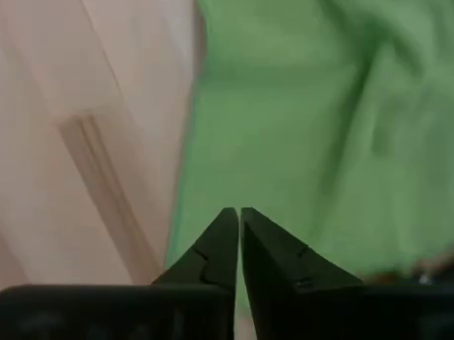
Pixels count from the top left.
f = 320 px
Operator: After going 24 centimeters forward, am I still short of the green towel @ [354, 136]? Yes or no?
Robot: No.
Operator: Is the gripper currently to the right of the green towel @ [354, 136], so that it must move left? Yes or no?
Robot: No.
